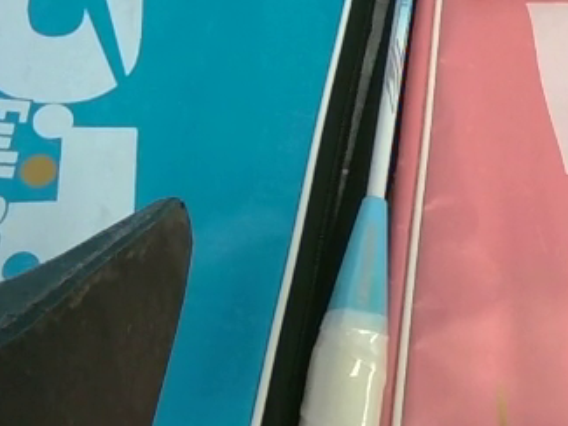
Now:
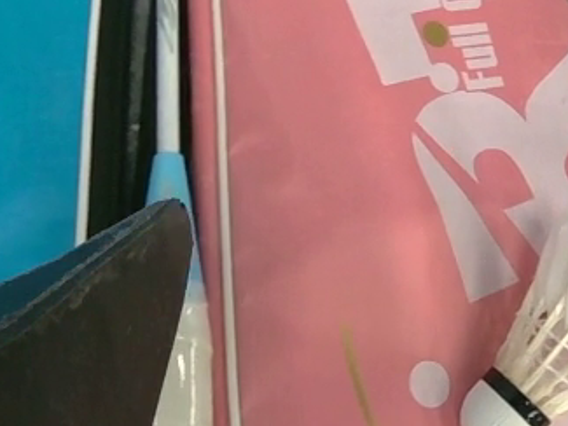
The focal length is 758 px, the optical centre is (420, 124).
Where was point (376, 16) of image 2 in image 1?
[567, 111]
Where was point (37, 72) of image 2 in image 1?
[280, 108]
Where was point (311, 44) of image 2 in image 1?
[508, 126]
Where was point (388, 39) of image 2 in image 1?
out of view
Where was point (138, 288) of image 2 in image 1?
on the gripper
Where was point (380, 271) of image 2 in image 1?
[540, 344]
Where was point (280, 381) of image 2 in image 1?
[438, 424]
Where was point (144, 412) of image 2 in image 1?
on the gripper
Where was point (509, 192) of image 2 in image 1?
out of view
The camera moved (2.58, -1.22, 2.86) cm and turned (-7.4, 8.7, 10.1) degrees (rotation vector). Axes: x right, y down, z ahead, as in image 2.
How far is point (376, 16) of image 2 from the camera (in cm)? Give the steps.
Match in image 1: (567, 111)
Lens distortion: small
Corrected for the turn = (567, 111) rotated by (7.4, -8.7, -10.1) degrees = (438, -2)
Parallax in x = 438 - 376 = 62 px
Pixels from centre = 438 - 420 = 18 px
Depth = (focal length · move right - pixels from centre · move ahead) / parallax = (758 · 2.58 - 18 · 2.86) / 62 = (1955.64 - 51.48) / 62 = 1904.16 / 62 = 30.7 cm
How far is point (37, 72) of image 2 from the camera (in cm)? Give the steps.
Match in image 1: (280, 108)
Lens distortion: small
Corrected for the turn = (280, 108) rotated by (7.4, -8.7, -10.1) degrees = (146, 44)
Parallax in x = 146 - 37 = 109 px
Pixels from centre = 146 - 420 = -274 px
Depth = (focal length · move right - pixels from centre · move ahead) / parallax = (758 · 2.58 - (-274) · 2.86) / 109 = (1955.64 - (-783.64)) / 109 = 2739.28 / 109 = 25.1 cm
